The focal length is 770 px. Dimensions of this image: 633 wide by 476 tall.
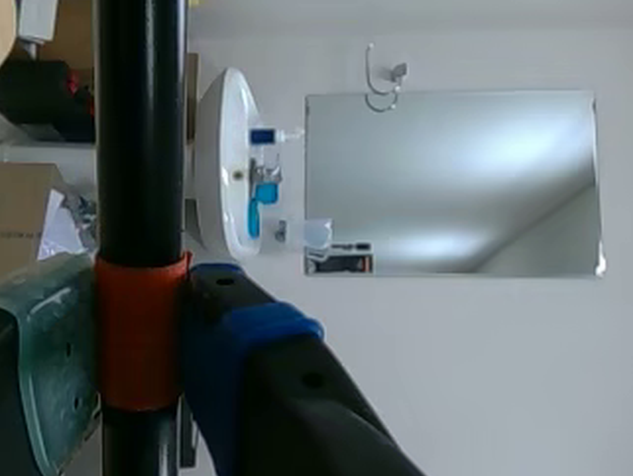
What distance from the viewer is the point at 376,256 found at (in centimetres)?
247.6

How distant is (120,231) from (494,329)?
2381 millimetres

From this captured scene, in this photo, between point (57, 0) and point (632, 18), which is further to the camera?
point (632, 18)

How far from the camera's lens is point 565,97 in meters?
2.510

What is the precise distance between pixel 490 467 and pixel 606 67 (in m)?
1.267

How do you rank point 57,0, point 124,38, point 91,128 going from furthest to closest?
point 91,128 > point 57,0 > point 124,38

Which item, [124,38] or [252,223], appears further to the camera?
[252,223]

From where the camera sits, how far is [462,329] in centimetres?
241.1

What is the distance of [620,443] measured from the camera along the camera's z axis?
2.336 metres

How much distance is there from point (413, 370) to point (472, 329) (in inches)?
8.57

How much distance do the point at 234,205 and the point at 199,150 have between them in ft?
0.641

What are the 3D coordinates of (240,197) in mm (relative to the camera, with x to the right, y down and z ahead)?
(-228, -119, 2287)

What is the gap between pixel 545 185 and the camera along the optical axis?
97.83 inches

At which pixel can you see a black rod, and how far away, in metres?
(138,58), 0.101 metres

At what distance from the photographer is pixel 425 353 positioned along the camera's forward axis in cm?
240.2

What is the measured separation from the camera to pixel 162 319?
0.113 m

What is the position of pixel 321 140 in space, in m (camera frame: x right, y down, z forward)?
(0.009, -0.313, 2.526)

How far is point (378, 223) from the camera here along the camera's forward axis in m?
2.491
